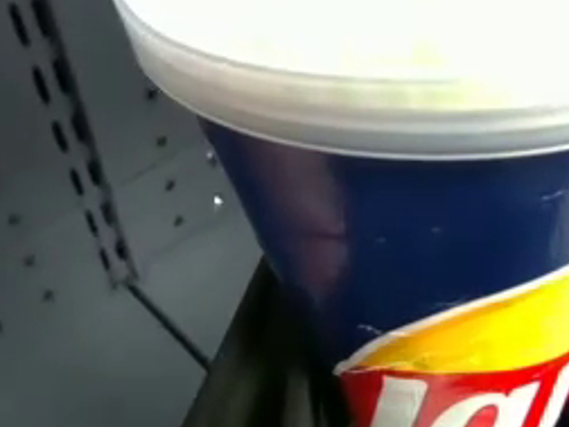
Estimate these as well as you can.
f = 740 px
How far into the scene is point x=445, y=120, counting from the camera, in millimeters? Roughly 60 mm
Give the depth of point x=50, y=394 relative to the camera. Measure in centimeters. Roughly 33.8 cm
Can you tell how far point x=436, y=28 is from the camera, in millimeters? Roughly 63 mm
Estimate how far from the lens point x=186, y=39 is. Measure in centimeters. Roughly 6.9 cm
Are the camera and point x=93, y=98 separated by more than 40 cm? No
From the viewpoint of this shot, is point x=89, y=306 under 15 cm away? No
